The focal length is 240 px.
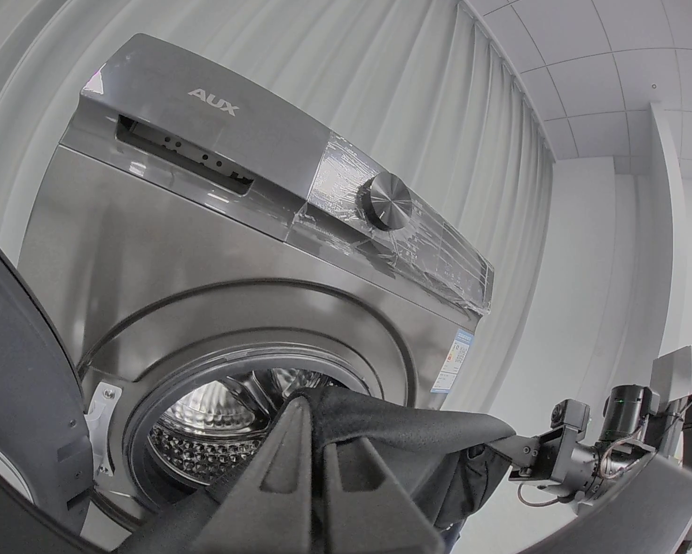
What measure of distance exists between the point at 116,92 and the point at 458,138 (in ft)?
4.526

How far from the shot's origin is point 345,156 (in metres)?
0.224

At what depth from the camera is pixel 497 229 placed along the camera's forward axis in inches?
56.45

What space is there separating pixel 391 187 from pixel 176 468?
0.479 m

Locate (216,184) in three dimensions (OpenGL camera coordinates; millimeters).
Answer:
(-99, 72, -166)

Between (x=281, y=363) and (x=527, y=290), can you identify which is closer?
(x=281, y=363)

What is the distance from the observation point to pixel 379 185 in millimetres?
229

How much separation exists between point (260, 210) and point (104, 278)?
0.139 m

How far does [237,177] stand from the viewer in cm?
17.1

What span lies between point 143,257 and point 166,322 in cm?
5.9

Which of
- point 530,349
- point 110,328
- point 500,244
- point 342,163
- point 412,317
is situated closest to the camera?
point 110,328

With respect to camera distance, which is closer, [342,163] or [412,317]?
[342,163]

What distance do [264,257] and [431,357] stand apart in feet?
0.913

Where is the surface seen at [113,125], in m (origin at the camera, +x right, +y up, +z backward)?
(-0.171, 0.115, -0.113)

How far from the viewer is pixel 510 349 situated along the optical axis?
197.9 cm

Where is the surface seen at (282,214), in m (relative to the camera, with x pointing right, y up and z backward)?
(-0.053, 0.052, -0.197)

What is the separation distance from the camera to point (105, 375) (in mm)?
145

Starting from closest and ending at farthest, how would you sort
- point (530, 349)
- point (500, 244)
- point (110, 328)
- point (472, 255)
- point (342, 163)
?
point (110, 328)
point (342, 163)
point (472, 255)
point (500, 244)
point (530, 349)

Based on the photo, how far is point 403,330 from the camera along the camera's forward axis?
300 mm

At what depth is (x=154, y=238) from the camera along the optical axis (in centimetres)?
14.9

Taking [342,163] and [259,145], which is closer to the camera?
[259,145]

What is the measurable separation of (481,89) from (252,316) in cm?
184.0

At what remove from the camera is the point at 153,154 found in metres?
0.136
